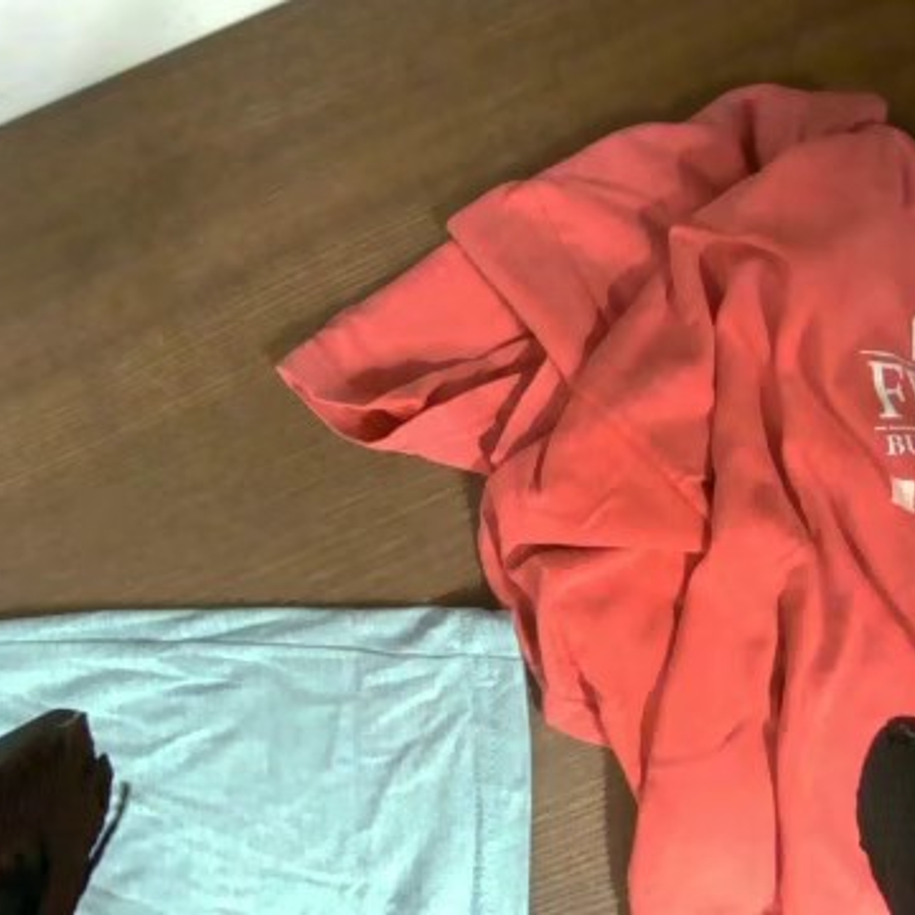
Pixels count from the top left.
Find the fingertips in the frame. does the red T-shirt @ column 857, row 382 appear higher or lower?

higher

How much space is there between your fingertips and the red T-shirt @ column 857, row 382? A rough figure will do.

approx. 26 cm

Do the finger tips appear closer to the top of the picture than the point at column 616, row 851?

yes

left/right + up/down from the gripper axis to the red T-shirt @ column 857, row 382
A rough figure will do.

right by 14 cm, down by 3 cm

